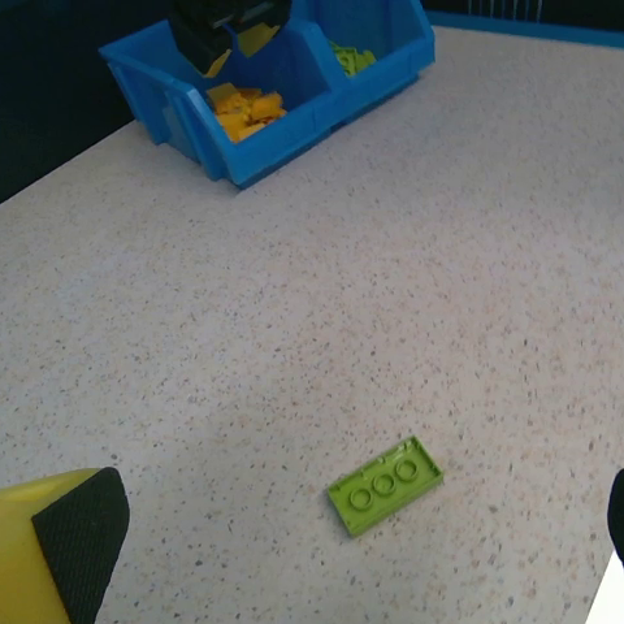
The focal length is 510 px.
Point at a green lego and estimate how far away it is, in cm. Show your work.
Position in the image: (395, 477)
Edges: (339, 513), (428, 456)
Span in the image = √((428 - 339)² + (513 - 456)²) = 106 px
True span ≈ 6.3 cm
Depth = focal length × true span / span in the image = 510 × 6.3 / 106 = 30.3 cm
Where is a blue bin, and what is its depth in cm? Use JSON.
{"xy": [298, 65], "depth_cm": 55.7}
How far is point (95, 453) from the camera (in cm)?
35.5
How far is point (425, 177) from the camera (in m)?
0.511
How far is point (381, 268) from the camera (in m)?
0.435
